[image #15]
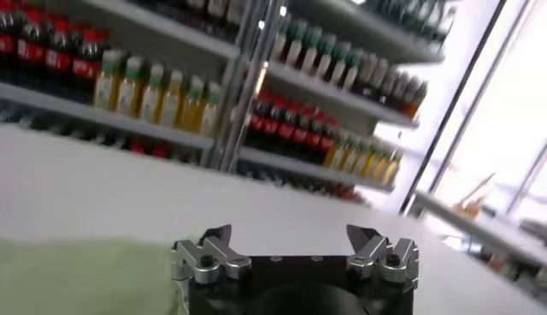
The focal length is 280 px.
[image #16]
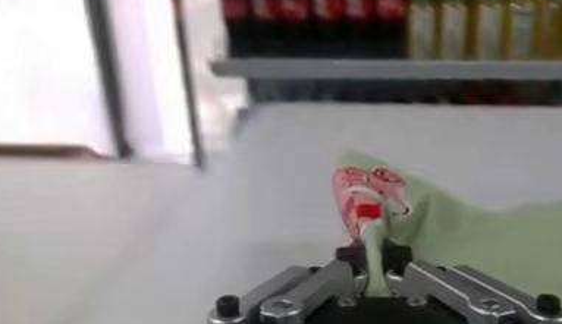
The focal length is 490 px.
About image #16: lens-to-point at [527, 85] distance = 47.2 inches
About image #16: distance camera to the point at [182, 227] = 14.2 inches
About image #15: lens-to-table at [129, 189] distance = 16.1 inches
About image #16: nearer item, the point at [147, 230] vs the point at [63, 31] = the point at [147, 230]
